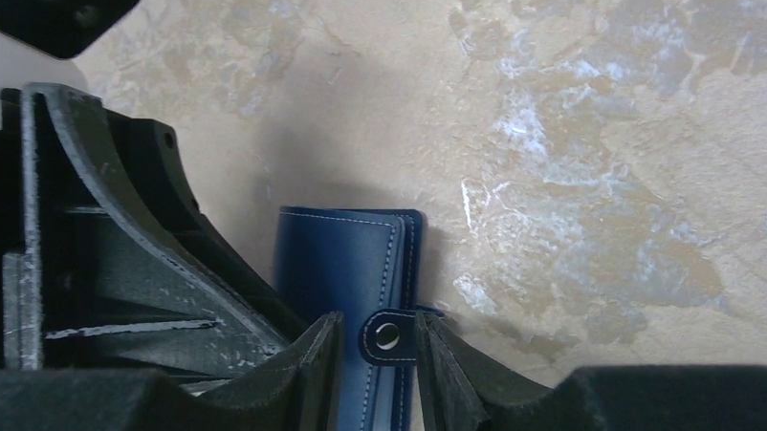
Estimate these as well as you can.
Along the gripper's forward direction, how far do the fingertips have left to the card holder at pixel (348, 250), in cm? Just the number. 3.2
Quick one: lateral offset from the jaws to the card holder, in cm? Just the number. Positive means right. -1.4
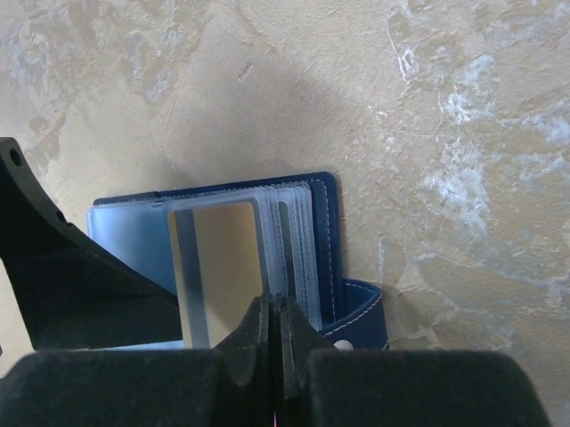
Along the gripper's forward direction, how far do the fingertips have left to the card holder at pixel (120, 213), in cm? Just the number. 6.6
Quick one: lateral offset from the jaws to the card holder, in cm? Just the number. Positive means right. -8.7
